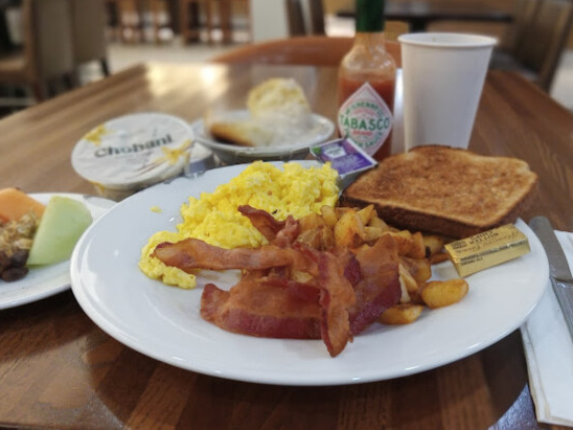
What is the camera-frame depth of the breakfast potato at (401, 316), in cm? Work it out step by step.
Edge pixels: (380, 316), (423, 311)
Real size across the view: about 2.1 cm
Size in the image = sqrt((423 - 380)^2 + (316 - 311)^2) = 43 px
Focal length: about 470 px
Depth = focal length * real size / size in the image = 470 * 2.1 / 43 = 23.0 cm
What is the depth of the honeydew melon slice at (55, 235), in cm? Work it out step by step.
Edge pixels: (72, 197), (43, 266)
Real size across the view: about 4.5 cm
Size in the image = sqrt((72 - 43)^2 + (266 - 197)^2) = 75 px
Depth = focal length * real size / size in the image = 470 * 4.5 / 75 = 28.2 cm
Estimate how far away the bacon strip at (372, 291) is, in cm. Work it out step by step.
Edge pixels: (388, 234), (353, 335)
Real size across the view: about 5.1 cm
Size in the image = sqrt((388 - 353)^2 + (335 - 234)^2) = 107 px
Depth = focal length * real size / size in the image = 470 * 5.1 / 107 = 22.4 cm
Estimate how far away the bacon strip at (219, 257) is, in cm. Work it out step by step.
Edge pixels: (153, 254), (301, 254)
Real size across the view: about 7.9 cm
Size in the image = 301 - 153 = 148 px
Depth = focal length * real size / size in the image = 470 * 7.9 / 148 = 25.1 cm
